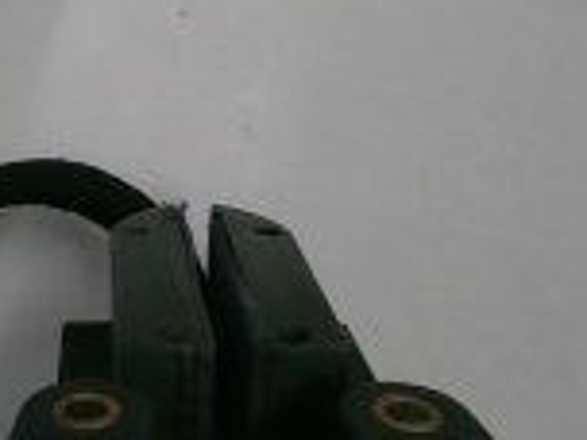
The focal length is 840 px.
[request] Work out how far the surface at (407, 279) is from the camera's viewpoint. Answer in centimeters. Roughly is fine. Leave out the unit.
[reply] 13
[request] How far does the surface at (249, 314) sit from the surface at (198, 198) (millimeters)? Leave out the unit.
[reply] 46
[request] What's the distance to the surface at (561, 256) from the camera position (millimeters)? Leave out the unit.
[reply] 139
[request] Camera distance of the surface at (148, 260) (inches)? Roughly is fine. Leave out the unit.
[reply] 3
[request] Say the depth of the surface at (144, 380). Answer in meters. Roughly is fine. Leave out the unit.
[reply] 0.07
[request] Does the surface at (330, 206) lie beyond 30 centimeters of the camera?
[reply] no
